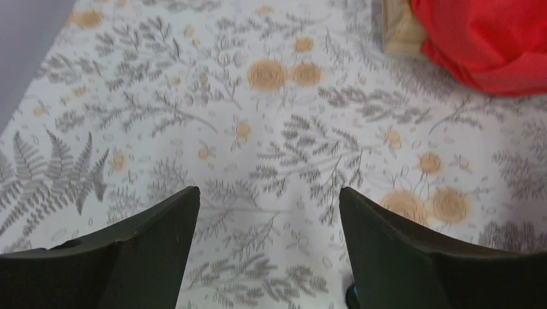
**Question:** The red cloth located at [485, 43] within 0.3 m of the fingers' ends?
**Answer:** Yes.

